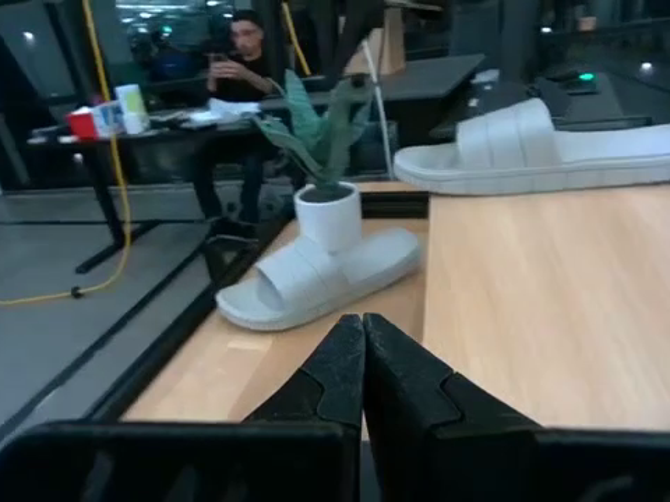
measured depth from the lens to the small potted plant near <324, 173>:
63.8 cm
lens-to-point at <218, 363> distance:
46.5 cm
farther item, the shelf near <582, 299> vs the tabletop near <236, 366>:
The tabletop
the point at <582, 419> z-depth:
17.5 cm
